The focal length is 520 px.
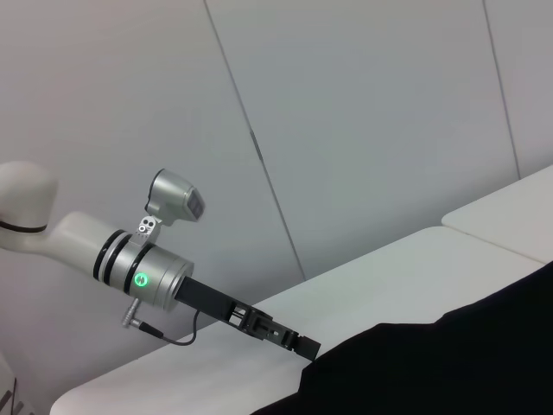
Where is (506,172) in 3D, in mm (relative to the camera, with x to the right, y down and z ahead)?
(365, -60, 857)

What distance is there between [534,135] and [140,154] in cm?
61.5

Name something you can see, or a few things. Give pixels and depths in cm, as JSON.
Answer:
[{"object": "grey panelled wall", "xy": [346, 130], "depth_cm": 78.1}]

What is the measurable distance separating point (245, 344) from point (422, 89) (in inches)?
17.81

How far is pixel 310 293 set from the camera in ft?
2.357

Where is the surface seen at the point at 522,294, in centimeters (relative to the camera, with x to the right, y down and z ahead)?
(24.8, 8.8, 54.6)

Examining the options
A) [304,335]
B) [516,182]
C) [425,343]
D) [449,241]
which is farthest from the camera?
[516,182]

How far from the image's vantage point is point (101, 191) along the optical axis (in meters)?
0.728

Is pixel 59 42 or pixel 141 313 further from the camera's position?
pixel 141 313

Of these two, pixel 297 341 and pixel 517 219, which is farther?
pixel 517 219

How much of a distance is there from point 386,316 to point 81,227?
0.343 meters

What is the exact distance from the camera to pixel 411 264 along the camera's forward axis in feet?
2.291

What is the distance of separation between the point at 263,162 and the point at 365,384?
37.5cm

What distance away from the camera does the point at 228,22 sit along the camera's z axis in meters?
0.703

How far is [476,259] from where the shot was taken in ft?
2.134

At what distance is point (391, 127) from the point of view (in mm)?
795

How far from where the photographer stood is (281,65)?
734 millimetres

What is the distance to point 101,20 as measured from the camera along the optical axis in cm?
66.9
